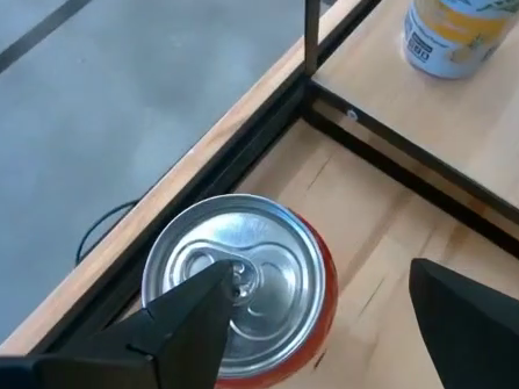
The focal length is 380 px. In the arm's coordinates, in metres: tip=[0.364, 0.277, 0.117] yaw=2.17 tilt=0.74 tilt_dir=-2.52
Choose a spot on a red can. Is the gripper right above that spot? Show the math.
Red can: at (247, 297)
Going straight down, the gripper lands at: (316, 314)
Offset right in the image ≈ -0.023 m
Offset up in the image ≈ -0.005 m (as if seen from straight overhead; perspective puts the point's pixel above the landing spot)
Image right, in the arm's axes = (cos(yaw), sin(yaw)) = (cos(2.17), sin(2.17)) = (-0.564, 0.826)
Image up, in the arm's axes = (-sin(yaw), cos(yaw)) = (-0.826, -0.564)
Move = offset right × image right + offset up × image up = -0.023 × (-0.564, 0.826) + (-0.005) × (-0.826, -0.564) = (0.017, -0.016) m
New position = tip + move = (0.364, 0.277) + (0.017, -0.016) = (0.381, 0.261) m
Distance to move = √(0.017² + (-0.016)²) = 0.023 m
Lined up (within 0.02 m)? 0.023 ≥ 0.02, so no
